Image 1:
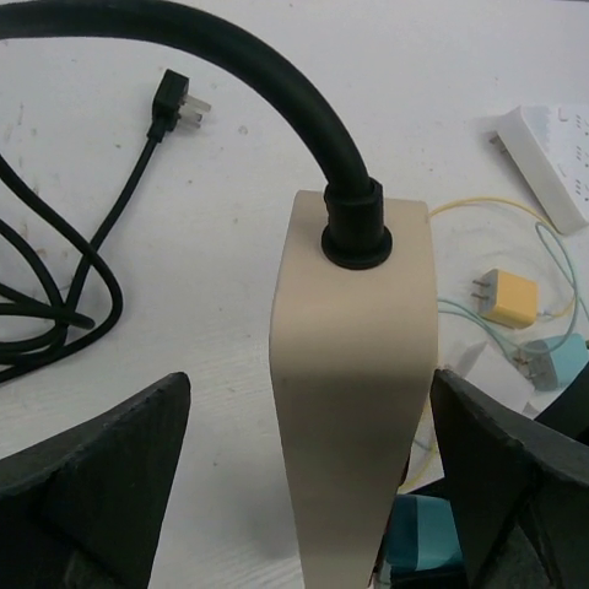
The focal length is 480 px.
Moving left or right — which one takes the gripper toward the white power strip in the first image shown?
right

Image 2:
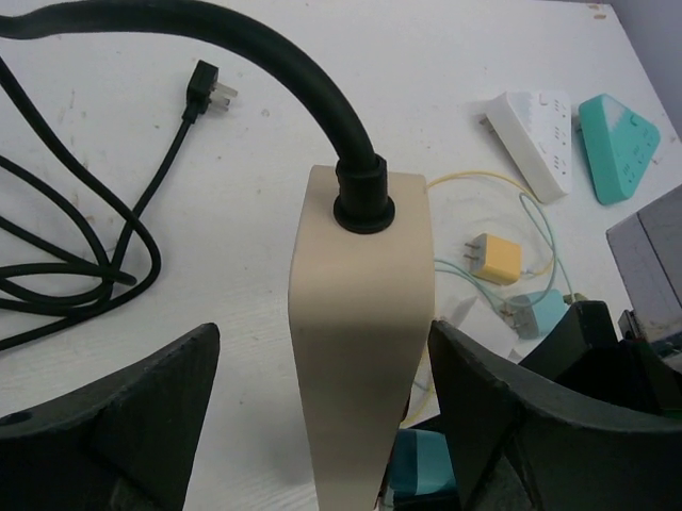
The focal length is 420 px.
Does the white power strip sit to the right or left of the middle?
right

